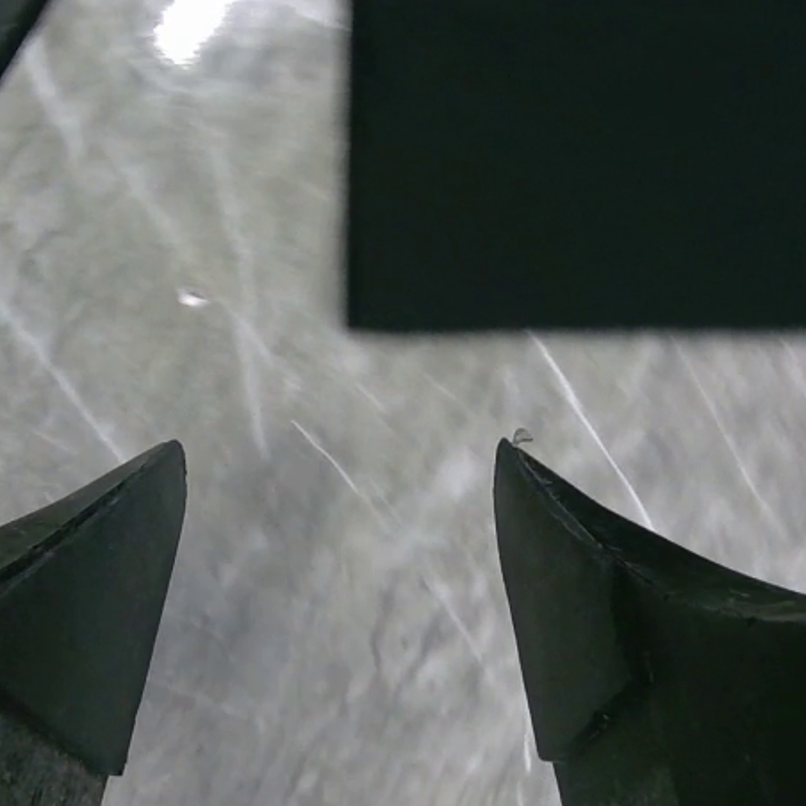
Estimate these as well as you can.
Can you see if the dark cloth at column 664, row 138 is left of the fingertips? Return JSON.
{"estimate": false}
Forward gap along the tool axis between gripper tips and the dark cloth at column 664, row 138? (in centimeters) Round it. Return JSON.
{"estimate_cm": 12}
